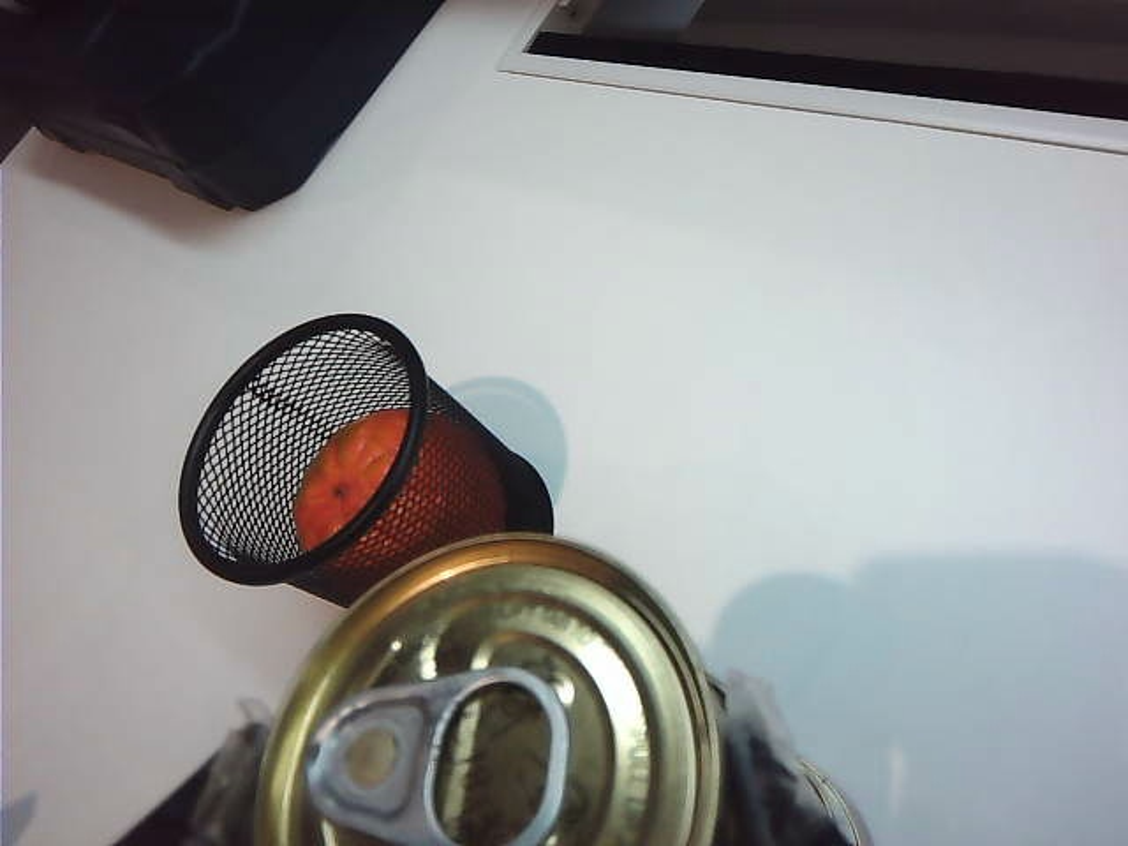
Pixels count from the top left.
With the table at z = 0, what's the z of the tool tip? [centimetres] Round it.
17
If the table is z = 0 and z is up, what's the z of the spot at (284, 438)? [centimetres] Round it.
8
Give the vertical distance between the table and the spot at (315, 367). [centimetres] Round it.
9
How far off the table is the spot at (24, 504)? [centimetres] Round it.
0
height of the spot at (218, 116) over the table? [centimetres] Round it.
7
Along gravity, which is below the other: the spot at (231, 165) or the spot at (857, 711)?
spot at (857, 711)
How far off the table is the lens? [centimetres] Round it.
26
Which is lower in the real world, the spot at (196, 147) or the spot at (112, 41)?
spot at (196, 147)
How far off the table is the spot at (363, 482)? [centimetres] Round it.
7
